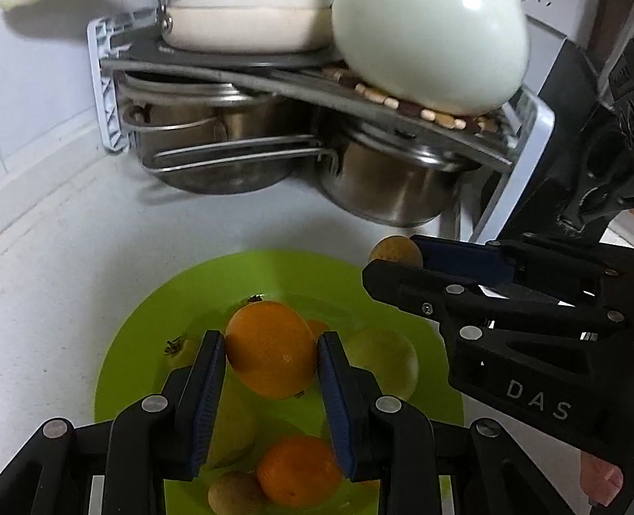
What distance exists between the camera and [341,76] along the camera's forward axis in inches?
9.03

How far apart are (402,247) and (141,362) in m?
0.157

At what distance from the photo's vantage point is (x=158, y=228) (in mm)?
272

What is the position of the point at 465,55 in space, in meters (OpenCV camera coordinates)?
(0.095, -0.121, 0.167)

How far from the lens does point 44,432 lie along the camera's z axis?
5.3 cm

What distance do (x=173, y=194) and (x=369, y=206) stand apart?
189 mm

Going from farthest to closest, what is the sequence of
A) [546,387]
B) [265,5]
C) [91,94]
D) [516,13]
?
1. [91,94]
2. [265,5]
3. [516,13]
4. [546,387]

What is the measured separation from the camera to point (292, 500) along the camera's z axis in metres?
0.127

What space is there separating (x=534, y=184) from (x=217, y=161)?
0.834 feet

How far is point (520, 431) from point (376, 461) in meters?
0.209

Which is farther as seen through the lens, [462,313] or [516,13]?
[516,13]

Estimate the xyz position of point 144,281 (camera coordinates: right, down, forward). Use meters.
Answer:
(-0.128, 0.019, 0.232)

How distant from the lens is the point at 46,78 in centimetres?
22.2

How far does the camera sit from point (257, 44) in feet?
0.753

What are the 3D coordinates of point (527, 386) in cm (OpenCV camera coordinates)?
(5.3, 3.1, 6.8)

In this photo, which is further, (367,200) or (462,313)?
(367,200)

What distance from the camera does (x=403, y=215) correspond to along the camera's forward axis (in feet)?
1.040

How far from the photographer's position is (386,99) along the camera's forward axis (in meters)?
0.211

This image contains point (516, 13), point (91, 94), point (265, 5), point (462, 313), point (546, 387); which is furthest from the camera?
point (91, 94)

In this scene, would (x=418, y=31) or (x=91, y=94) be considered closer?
(x=418, y=31)

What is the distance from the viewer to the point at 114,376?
0.160m

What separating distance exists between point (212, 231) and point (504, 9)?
284 mm

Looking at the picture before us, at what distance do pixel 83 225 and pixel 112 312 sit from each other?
109 mm
